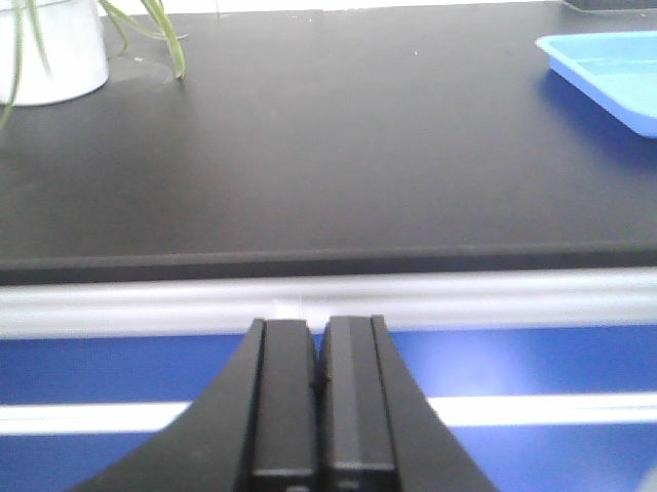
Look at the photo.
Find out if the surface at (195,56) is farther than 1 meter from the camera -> no
